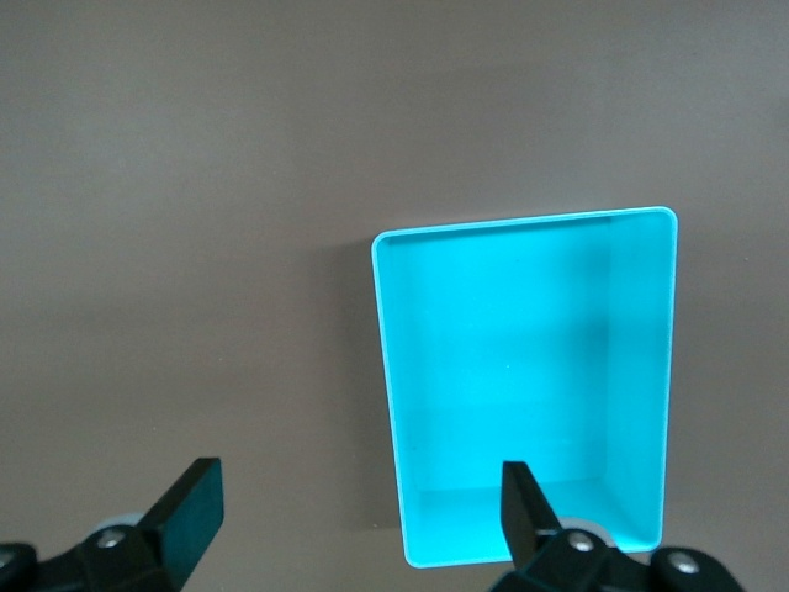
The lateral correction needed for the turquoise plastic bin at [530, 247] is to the right.
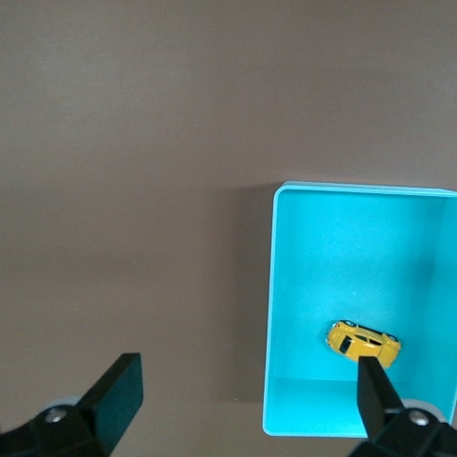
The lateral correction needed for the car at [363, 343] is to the right.
